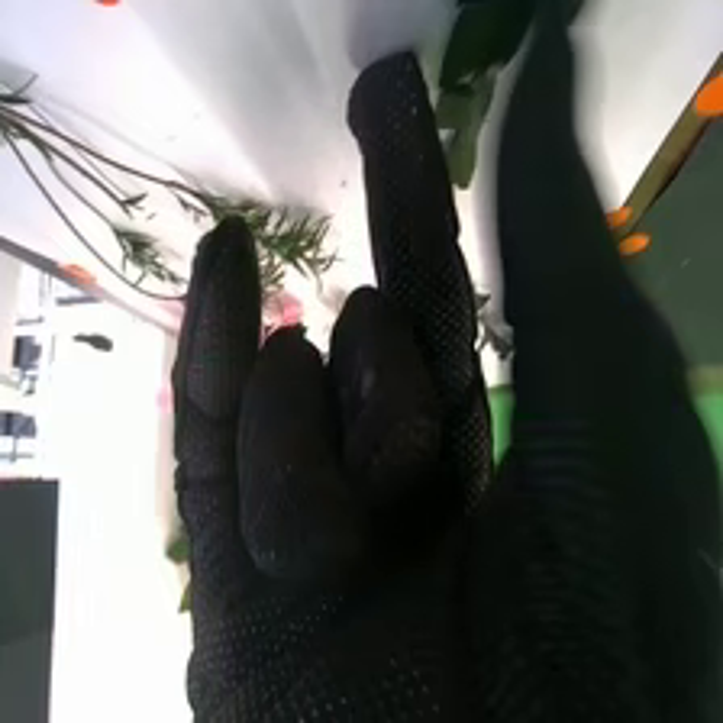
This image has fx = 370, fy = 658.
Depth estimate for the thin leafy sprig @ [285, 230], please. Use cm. Roughly 16.8 cm.
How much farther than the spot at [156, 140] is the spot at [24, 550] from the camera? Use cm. Roughly 49.7 cm.
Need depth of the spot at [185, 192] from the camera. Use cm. Roughly 14.8 cm.
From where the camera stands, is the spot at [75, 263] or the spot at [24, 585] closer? The spot at [75, 263].
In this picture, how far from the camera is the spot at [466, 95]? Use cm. Roughly 10.6 cm.
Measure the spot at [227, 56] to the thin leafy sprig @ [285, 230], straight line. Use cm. Roughly 6.6 cm.
